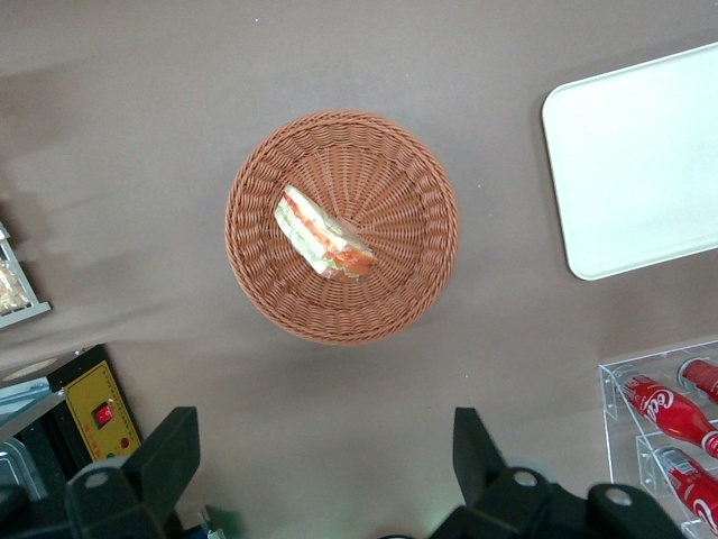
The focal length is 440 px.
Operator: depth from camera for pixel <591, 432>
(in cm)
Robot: 65.6 cm
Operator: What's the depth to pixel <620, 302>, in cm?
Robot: 62.0 cm
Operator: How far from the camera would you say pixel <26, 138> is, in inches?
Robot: 22.5 in
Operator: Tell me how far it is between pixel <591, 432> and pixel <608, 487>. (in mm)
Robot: 657 mm
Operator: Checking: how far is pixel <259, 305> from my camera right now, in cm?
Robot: 56.1 cm
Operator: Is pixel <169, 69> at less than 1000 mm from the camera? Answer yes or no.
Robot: yes
